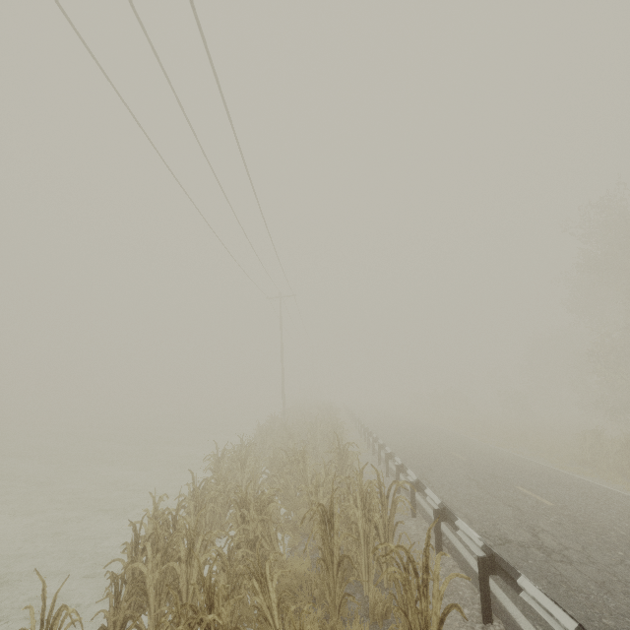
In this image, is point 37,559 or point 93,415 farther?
point 93,415

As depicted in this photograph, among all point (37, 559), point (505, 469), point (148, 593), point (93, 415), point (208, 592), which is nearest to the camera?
point (208, 592)

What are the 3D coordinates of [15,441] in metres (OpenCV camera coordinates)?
(-21.57, 9.10, 22.67)

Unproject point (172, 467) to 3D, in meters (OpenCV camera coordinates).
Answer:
(-7.21, 7.71, 15.97)

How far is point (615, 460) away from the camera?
14695 millimetres

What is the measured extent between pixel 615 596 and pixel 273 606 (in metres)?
5.64

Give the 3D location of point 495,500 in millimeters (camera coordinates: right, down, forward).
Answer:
(5457, 5605, 9516)

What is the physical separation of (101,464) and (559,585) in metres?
19.3

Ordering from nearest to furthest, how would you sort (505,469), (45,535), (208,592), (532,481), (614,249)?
1. (208,592)
2. (45,535)
3. (532,481)
4. (505,469)
5. (614,249)

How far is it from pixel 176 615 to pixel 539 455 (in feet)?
64.7

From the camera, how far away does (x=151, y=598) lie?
15.9 ft

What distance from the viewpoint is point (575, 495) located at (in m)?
10.1

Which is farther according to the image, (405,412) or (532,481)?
(405,412)

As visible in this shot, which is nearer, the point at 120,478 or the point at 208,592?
the point at 208,592

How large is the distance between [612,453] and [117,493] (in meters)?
22.4

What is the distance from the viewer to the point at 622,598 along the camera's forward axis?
5.15 meters

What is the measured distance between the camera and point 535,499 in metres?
9.60

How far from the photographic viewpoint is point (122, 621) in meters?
4.49

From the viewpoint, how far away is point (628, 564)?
6102 millimetres
